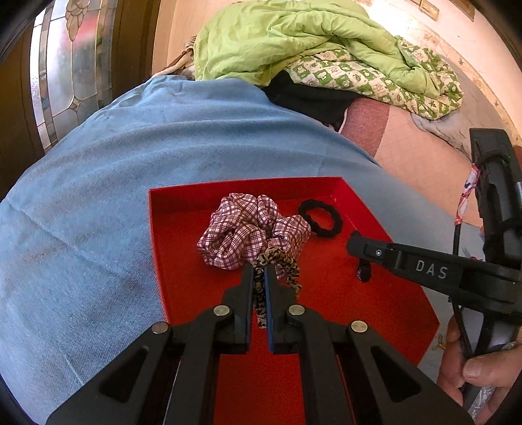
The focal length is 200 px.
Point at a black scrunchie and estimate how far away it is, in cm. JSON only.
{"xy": [309, 204], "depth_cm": 23.5}
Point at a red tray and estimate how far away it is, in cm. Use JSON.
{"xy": [258, 384], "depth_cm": 10.6}
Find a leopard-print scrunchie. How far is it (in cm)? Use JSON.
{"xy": [274, 256], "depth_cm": 13.5}
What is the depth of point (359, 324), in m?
0.064
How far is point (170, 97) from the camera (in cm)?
36.3
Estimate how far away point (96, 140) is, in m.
0.209
